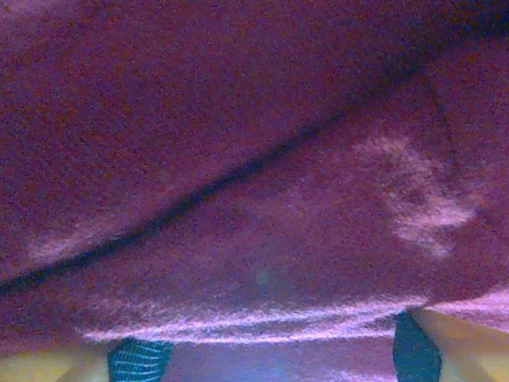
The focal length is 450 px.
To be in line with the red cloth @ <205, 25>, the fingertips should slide 0.8 cm left.
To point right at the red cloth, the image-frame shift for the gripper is up.
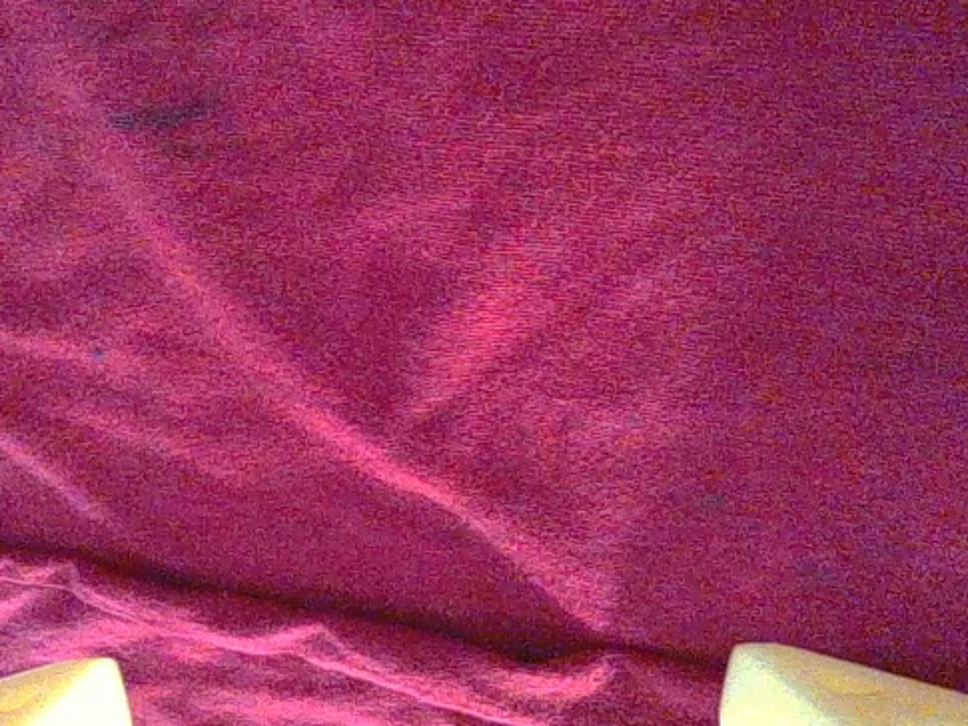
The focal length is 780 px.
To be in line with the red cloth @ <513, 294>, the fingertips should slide 1.5 cm right.
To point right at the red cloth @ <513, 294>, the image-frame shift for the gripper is up.
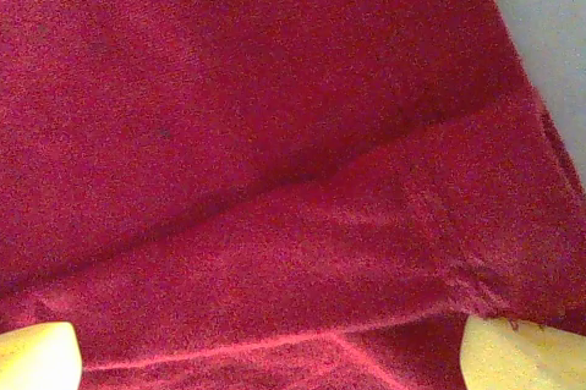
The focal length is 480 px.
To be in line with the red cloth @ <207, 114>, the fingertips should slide 1.6 cm left.
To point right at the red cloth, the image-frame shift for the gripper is up.
